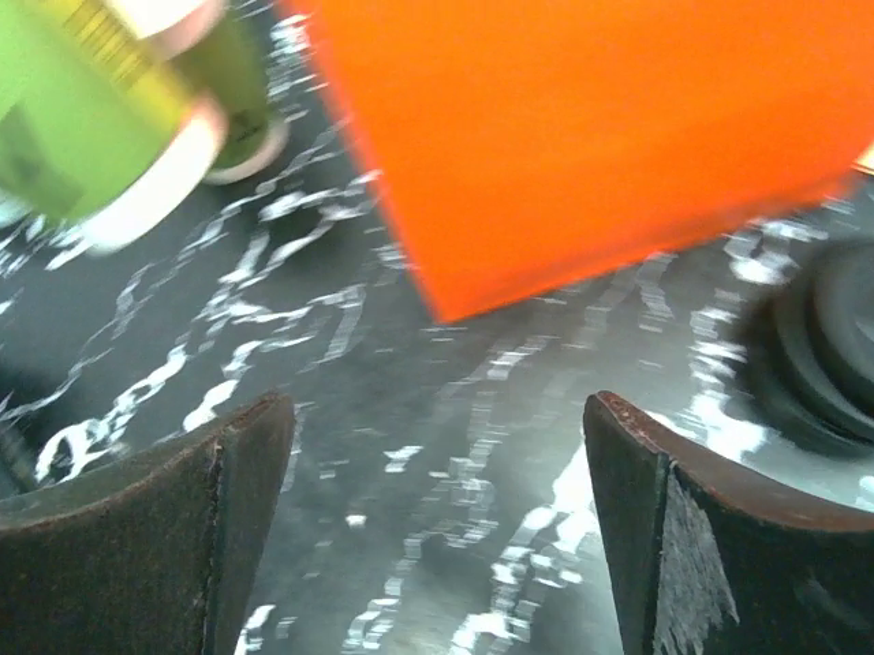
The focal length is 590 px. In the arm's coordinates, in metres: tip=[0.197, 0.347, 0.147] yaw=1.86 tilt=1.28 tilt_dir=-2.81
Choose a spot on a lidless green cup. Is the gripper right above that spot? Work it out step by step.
Lidless green cup: pixel (27, 85)
Going straight down, the gripper lands at: (486, 484)
Gap right in the picture ≈ -0.092 m
Gap up in the picture ≈ 0.070 m
Picture right, in the arm's axes = (cos(yaw), sin(yaw)) = (cos(1.86), sin(1.86)) = (-0.285, 0.958)
Picture up, in the arm's axes = (-sin(yaw), cos(yaw)) = (-0.958, -0.285)
Move = gap right * picture right + gap up * picture up = -0.092 * (-0.285, 0.958) + 0.070 * (-0.958, -0.285) = (-0.041, -0.108) m
Target = tip + move = (0.197, 0.347) + (-0.041, -0.108) = (0.156, 0.239) m
Length of the move = sqrt((-0.041)^2 + (-0.108)^2) = 0.116 m
Lined up (within 0.02 m)? 0.116 >= 0.02, so no
